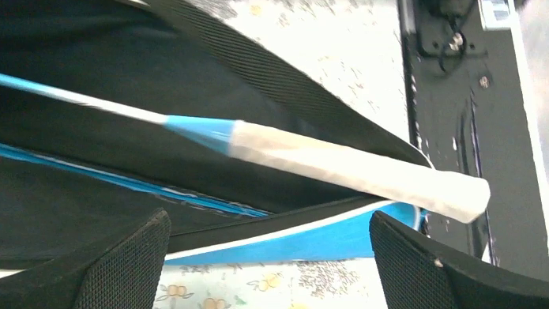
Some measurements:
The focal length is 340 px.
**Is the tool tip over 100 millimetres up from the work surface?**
Yes.

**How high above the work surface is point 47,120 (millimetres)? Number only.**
37

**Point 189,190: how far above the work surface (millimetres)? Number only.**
18

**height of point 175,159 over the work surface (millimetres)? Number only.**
29

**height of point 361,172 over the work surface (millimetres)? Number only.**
153

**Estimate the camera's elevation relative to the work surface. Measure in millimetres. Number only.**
327

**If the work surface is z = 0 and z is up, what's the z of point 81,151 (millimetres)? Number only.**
25

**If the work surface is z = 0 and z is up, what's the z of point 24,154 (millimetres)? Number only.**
22

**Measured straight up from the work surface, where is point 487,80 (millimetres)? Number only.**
0

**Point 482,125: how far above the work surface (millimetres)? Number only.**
0

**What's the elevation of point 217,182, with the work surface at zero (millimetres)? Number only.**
26

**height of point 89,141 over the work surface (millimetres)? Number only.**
30

